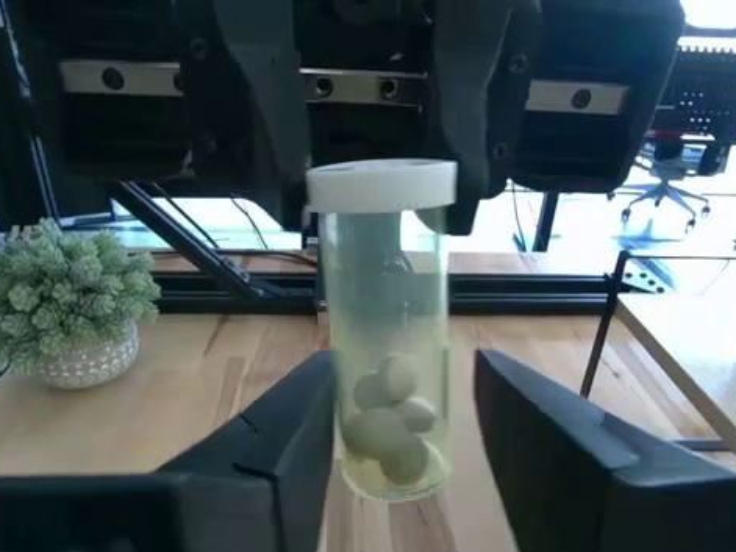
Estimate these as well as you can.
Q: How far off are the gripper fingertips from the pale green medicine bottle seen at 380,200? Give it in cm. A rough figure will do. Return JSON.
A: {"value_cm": 4}
